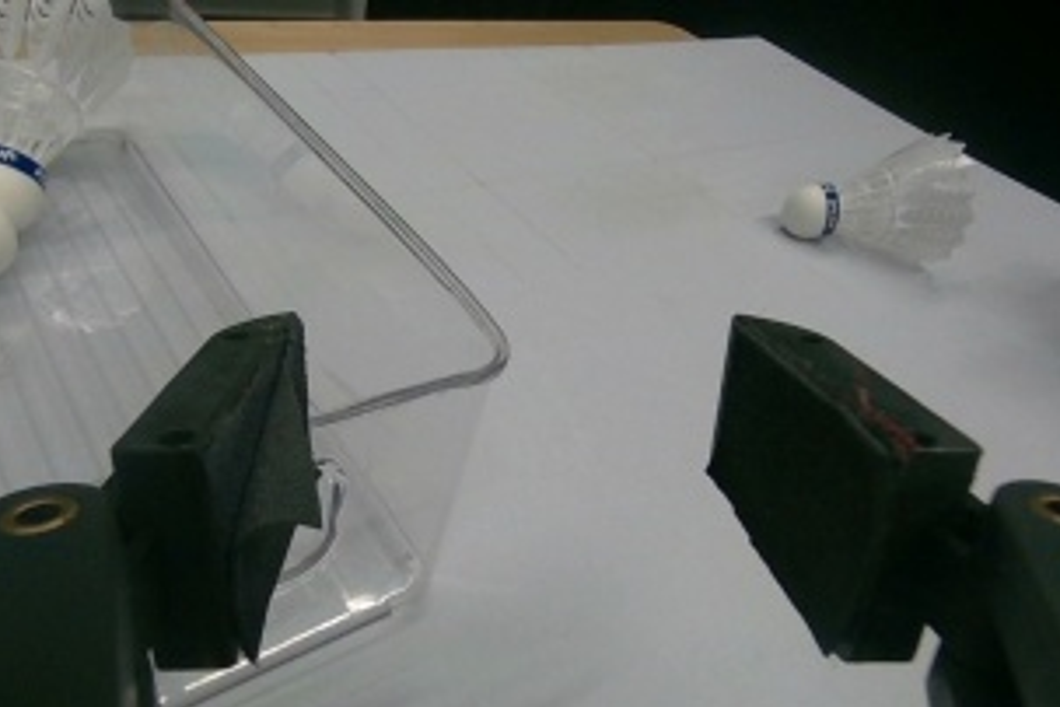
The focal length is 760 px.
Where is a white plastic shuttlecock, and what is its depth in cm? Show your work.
Pixel: (900, 211)
Endpoints: (868, 171), (905, 262)
Size in the image = sqrt((905 - 868)^2 + (262 - 171)^2) = 98 px
True size: about 4.9 cm
Distance = focal length * true size / size in the image = 760 * 4.9 / 98 = 38.0 cm
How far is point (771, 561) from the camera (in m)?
0.097
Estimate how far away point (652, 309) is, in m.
0.303
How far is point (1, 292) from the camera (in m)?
0.230
